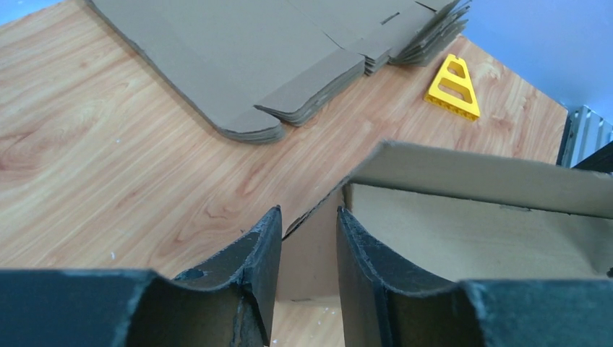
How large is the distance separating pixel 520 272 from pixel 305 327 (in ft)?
0.674

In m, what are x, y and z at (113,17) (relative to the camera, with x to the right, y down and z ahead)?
(-0.246, -0.197, 0.383)

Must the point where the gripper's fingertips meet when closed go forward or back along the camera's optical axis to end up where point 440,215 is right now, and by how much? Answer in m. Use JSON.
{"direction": "forward", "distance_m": 0.033}

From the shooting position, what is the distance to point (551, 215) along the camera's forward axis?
0.201 metres

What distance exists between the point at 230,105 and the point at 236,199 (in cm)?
11.6

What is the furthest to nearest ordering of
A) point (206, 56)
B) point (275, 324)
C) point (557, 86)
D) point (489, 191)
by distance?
point (557, 86), point (206, 56), point (275, 324), point (489, 191)

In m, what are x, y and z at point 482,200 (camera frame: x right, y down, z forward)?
(0.105, 0.015, 0.192)

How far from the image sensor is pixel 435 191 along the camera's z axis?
18.0 cm

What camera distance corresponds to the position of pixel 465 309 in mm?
33

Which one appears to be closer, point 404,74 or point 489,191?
point 489,191

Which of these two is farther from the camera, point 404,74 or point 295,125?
point 404,74

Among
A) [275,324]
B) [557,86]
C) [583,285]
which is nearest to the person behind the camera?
[583,285]

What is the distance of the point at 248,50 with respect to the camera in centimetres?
42.8

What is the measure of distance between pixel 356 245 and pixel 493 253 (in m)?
0.132

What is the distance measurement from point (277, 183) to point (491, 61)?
1.703 feet

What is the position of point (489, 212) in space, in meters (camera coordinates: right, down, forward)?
(0.110, 0.022, 0.192)

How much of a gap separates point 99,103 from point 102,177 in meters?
0.094

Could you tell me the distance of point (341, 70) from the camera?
1.381 ft

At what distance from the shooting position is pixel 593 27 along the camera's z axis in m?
0.547

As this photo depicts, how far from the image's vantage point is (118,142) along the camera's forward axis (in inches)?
13.37

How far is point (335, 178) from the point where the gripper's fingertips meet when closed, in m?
0.250

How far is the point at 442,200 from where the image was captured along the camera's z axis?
0.606 feet

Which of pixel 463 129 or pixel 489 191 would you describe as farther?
pixel 463 129

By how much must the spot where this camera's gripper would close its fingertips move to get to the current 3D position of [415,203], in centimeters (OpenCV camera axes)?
(6.0, -0.2, 2.9)

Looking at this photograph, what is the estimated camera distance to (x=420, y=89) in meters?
0.515

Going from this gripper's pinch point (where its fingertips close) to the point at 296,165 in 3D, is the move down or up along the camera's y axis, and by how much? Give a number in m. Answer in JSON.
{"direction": "up", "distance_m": 0.031}

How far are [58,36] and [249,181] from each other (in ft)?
0.962
